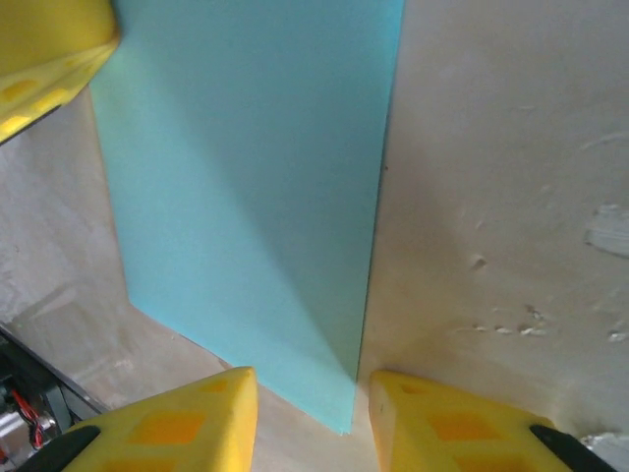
You point straight at the sheet seen at <246, 177> after moving 0.02 m left and 0.05 m up.
Depth-wise, along the approach, the sheet seen at <246, 177> lies in front of the fingers by 0.02 m.
